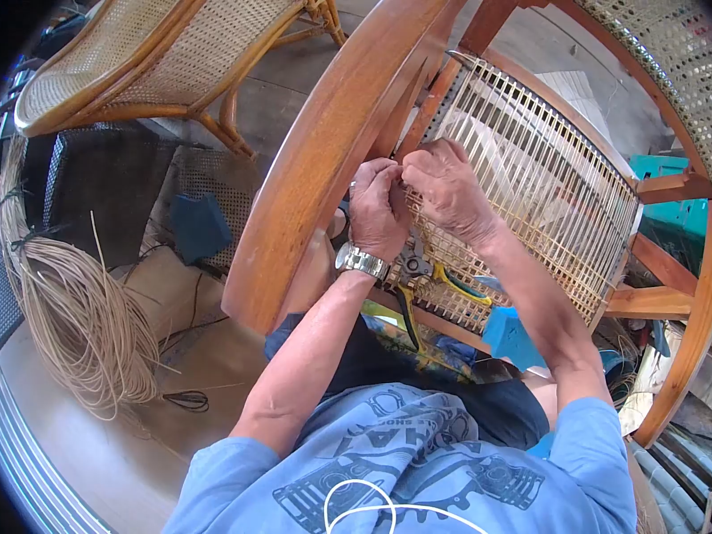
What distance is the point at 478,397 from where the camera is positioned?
17.92 inches

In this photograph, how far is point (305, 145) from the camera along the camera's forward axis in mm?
123

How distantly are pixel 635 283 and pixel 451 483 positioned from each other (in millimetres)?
1164

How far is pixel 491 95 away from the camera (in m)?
0.329

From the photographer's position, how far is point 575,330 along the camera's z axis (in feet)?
0.819

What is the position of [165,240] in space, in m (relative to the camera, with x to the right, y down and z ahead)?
(-0.787, -0.117, 0.921)

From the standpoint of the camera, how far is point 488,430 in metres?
0.407

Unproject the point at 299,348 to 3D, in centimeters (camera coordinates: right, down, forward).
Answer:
(-6.7, 9.4, 30.8)

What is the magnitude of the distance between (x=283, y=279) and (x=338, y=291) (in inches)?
7.89

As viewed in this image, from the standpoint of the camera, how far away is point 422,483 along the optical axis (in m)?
0.166

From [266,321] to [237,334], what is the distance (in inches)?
31.85

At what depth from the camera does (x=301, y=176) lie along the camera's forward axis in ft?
0.413

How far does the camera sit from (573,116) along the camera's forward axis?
309 millimetres

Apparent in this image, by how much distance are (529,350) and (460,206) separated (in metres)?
0.263

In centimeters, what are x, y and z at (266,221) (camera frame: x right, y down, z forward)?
(-4.5, -2.3, 13.2)

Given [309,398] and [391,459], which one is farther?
[309,398]

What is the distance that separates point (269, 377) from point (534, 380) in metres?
0.513

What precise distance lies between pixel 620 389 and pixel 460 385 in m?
0.828

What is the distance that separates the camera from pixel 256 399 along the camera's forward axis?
0.277 m
